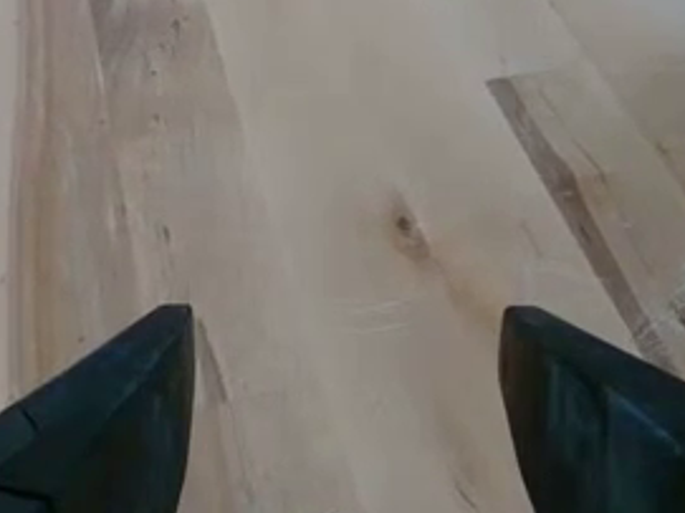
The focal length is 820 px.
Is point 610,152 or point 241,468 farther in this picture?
point 610,152

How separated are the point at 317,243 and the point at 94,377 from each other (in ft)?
0.57

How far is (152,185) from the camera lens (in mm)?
260

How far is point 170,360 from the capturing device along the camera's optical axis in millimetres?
88

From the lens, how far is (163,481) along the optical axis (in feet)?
0.29

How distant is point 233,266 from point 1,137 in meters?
0.10

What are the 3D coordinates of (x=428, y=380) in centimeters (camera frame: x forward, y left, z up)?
(23.1, -2.3, -3.4)

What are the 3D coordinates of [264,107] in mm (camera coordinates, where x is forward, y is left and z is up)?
(283, 28, 52)

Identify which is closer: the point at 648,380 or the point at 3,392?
the point at 648,380

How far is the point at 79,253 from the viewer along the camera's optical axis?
0.24 metres

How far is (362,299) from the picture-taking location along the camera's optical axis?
0.798 feet

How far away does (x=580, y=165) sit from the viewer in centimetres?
28.0

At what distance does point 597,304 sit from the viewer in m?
0.25

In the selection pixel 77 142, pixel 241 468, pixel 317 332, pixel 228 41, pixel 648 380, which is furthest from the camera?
pixel 228 41

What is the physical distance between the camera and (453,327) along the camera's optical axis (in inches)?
9.47

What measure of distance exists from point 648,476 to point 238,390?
15.9cm

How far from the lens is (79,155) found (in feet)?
0.87

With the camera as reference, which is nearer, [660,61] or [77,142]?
[77,142]

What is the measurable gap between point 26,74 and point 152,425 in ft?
0.78

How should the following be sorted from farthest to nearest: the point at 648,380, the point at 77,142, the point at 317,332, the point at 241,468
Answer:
the point at 77,142 → the point at 317,332 → the point at 241,468 → the point at 648,380

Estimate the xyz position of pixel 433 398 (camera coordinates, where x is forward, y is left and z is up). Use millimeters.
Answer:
(228, -24, -38)

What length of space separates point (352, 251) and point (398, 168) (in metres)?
0.04
